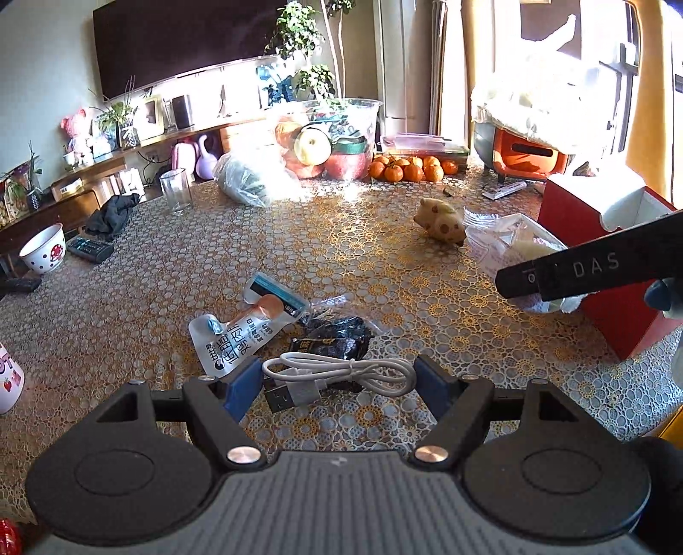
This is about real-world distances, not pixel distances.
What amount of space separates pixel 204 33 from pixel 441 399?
201.6 centimetres

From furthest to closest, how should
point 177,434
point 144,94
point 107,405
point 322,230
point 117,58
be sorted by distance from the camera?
1. point 144,94
2. point 117,58
3. point 322,230
4. point 177,434
5. point 107,405

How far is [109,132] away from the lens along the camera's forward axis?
145.6cm

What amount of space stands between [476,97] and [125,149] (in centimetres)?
183.8

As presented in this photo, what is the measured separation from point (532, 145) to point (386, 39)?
1339mm

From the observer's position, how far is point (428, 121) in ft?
5.03

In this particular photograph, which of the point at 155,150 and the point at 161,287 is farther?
the point at 155,150

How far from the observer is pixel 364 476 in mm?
53

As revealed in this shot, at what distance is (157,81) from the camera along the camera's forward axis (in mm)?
1371

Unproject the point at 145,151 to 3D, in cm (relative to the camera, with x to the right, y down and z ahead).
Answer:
(-117.3, -80.8, 156.5)

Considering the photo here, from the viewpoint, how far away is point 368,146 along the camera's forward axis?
1.882 ft

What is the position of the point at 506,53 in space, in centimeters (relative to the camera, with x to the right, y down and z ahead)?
(86.8, -118.6, 114.8)

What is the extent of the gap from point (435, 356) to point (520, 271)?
136 millimetres

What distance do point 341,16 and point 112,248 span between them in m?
1.71

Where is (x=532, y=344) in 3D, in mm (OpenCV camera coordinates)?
(185, 57, 260)

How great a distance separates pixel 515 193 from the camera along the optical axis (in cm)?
53.6

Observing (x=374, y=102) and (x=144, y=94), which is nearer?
(x=374, y=102)

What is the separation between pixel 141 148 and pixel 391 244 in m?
1.72

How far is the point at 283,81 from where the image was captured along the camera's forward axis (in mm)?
1635

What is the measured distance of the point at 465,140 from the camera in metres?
1.49

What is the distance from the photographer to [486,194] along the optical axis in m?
0.52

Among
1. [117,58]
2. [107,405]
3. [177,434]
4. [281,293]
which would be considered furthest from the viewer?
[117,58]

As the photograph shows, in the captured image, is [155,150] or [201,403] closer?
[201,403]
